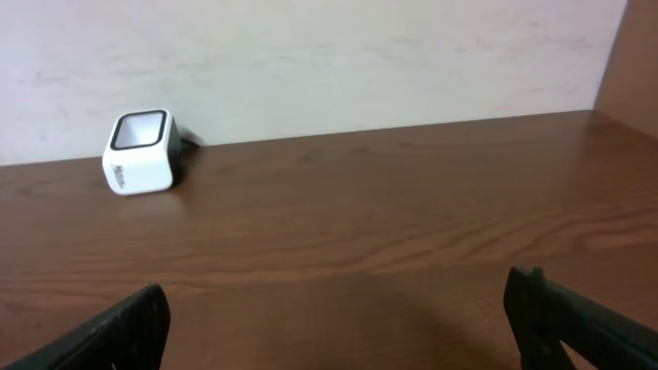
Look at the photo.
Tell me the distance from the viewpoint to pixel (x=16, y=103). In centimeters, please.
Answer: approx. 54.4 cm
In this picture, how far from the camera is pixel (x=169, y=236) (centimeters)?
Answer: approx. 38.7 cm
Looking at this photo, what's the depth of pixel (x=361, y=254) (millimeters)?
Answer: approx. 338 mm
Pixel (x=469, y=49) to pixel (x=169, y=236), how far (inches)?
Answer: approx. 21.0 in
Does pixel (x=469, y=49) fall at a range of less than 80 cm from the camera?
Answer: yes
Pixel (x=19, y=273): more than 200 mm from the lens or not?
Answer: yes
